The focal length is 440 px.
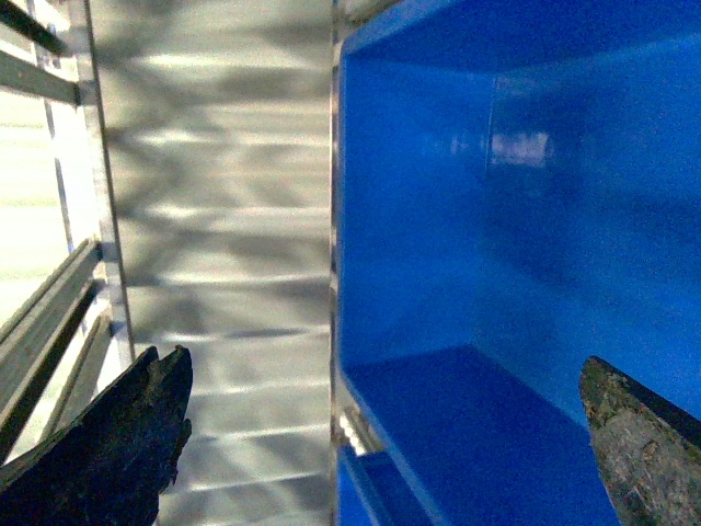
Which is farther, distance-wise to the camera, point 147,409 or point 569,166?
point 569,166

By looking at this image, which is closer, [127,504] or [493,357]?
[127,504]

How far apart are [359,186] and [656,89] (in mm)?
264

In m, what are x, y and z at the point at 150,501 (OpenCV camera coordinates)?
(-0.038, 0.044, 0.081)

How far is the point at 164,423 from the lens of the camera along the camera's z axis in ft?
0.275

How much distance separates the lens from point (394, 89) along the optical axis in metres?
0.442

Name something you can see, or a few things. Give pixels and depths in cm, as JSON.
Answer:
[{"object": "blue box", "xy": [493, 219], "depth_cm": 49.0}]

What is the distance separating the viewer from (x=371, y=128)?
45.0 cm

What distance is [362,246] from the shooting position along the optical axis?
1.594 feet

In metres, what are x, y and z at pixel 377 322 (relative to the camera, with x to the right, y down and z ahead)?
(0.031, 0.065, 0.519)

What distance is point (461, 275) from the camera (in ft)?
1.722

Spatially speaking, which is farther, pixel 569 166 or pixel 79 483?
pixel 569 166

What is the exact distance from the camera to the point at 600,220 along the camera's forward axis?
1.176 feet

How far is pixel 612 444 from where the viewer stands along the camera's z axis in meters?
0.085

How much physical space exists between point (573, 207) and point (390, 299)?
219 millimetres

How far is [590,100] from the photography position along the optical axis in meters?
0.356

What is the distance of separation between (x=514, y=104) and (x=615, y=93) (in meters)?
0.114

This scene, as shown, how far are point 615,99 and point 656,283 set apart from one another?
145 millimetres
